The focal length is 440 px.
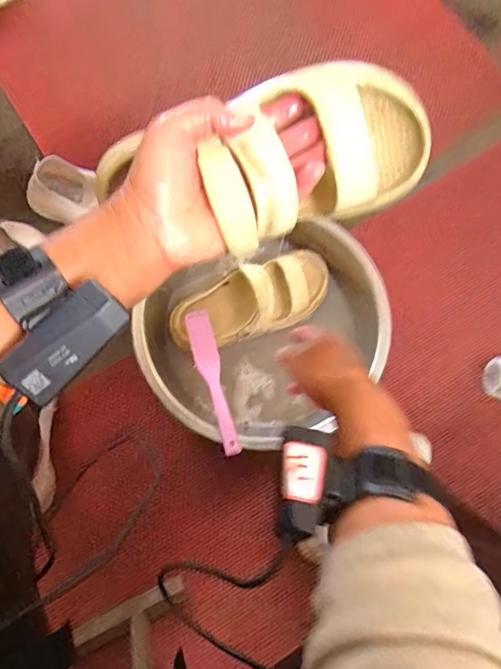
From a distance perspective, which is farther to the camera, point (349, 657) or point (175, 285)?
point (175, 285)

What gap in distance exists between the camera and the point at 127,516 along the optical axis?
0.695 metres

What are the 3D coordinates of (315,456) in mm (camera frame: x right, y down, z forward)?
(42, 80, 290)

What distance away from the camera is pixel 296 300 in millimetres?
704

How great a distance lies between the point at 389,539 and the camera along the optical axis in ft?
0.779

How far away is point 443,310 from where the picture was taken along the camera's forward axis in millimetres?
822

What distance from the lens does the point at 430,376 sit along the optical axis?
78.7cm

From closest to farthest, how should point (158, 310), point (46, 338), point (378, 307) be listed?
point (46, 338), point (378, 307), point (158, 310)

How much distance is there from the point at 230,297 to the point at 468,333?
448 millimetres

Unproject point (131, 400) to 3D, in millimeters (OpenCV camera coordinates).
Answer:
(-190, 105, 703)

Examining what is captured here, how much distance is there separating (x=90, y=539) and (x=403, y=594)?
58.9cm

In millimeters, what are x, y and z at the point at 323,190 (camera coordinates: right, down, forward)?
(58, -115, 358)

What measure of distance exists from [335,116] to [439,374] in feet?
1.931

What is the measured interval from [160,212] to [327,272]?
0.471 m

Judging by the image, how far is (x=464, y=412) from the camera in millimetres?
776

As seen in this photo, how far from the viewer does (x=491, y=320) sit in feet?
2.712

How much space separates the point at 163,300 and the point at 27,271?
1.568 feet

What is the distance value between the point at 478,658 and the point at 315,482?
11.5 cm

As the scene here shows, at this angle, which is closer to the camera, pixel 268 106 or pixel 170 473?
pixel 268 106

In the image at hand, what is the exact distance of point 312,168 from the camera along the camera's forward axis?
0.320m

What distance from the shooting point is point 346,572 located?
23.6cm

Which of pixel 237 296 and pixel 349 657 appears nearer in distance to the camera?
pixel 349 657

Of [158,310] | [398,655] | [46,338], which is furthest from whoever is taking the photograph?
[158,310]
